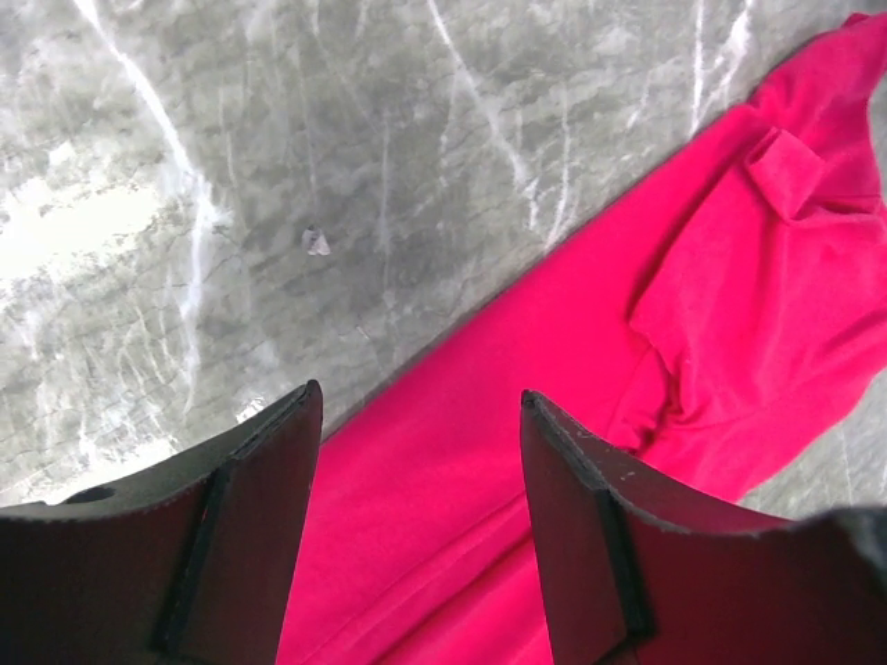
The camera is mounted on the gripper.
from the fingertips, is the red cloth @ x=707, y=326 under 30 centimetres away Yes
